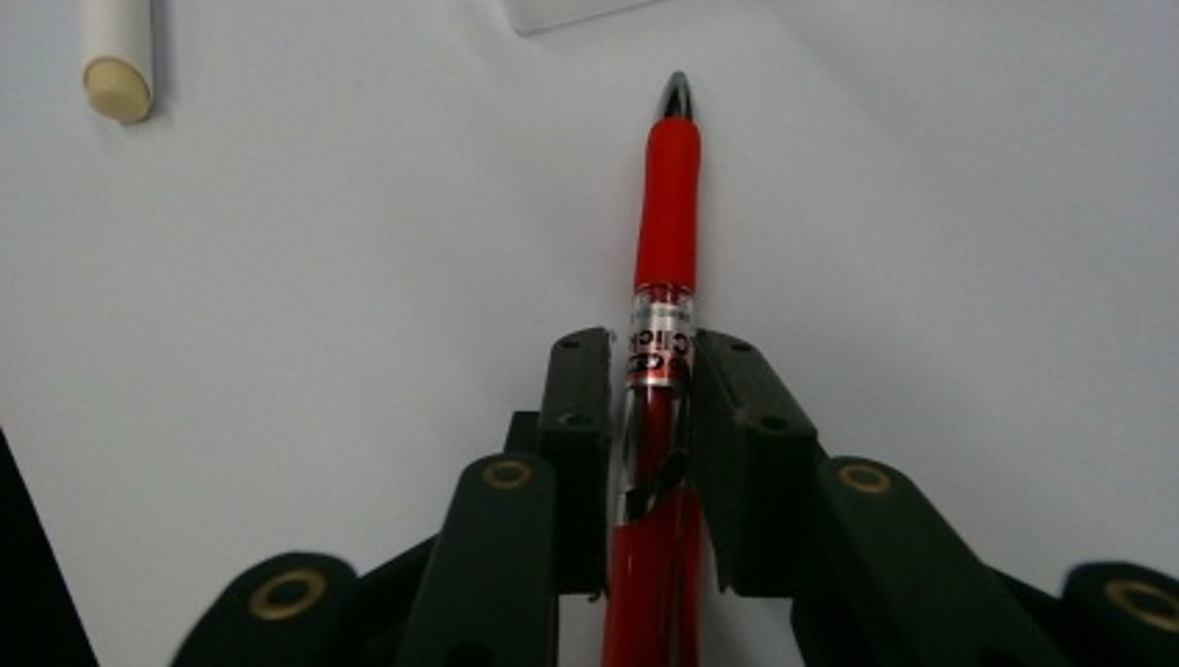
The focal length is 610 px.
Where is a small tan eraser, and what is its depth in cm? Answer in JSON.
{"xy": [115, 87], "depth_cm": 13.0}
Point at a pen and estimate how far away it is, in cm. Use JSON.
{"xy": [657, 532], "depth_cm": 8.8}
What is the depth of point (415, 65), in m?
0.144
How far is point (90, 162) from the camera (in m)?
0.134
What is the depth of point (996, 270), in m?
0.126
